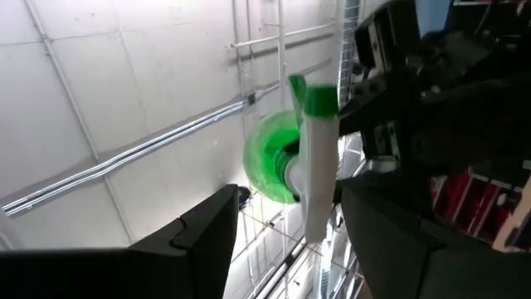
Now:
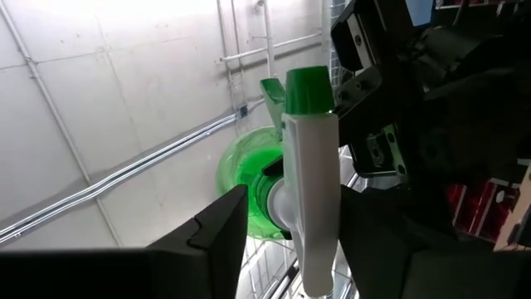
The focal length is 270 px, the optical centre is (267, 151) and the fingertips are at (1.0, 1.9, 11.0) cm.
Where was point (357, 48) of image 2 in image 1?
[373, 52]
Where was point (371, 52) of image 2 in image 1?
[384, 58]
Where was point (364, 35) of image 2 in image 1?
[380, 42]
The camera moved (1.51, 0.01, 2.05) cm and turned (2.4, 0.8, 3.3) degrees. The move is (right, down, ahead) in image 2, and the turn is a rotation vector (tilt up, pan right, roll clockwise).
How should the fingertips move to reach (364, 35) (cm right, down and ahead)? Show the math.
In image 1: (380, 42)
Lens distortion: small
With the camera's turn undone = (380, 42) rotated by (-2.4, -0.8, -3.3) degrees = (368, 49)
Disparity in y = 49 - 35 = 14 px
Pixels from centre = 49 - 151 = -102 px
Depth = (focal length * move down - pixels from centre * move ahead) / disparity = (270 * 0.01 - (-102) * 2.05) / 14 = (2.7 - (-209.1)) / 14 = 211.8 / 14 = 15.1 cm
Right of the camera = (x - centre x) * depth / focal length = (364 - 267) * 15.1 / 270 = 5.4 cm
Down from the camera = (y - centre y) * depth / focal length = (35 - 151) * 15.1 / 270 = -6.5 cm
Offset = (right, down, depth) - fingertips = (5.4, -6.5, 15.1) - (1.0, 1.9, 11.0) = (4.4, -8.4, 4.1) cm
Between the fingers? no
